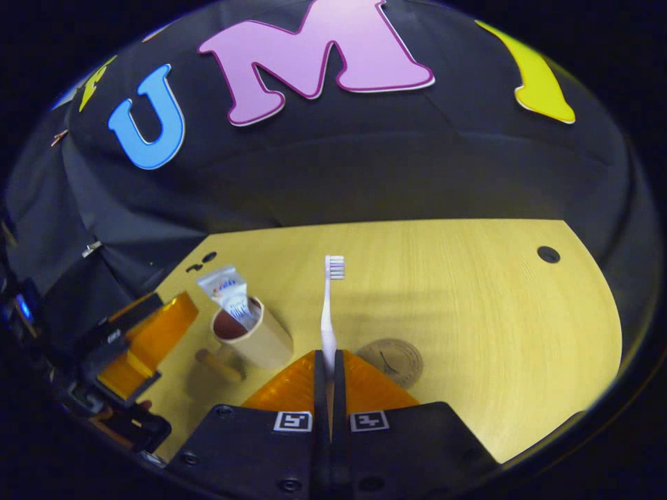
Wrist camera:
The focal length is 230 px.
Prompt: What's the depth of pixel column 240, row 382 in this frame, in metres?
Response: 0.243

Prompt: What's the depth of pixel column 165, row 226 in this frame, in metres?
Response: 0.597

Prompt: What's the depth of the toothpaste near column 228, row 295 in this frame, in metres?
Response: 0.227

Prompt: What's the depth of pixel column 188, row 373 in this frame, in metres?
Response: 0.262

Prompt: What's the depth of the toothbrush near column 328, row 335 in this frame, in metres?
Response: 0.137

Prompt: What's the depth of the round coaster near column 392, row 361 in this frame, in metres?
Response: 0.239

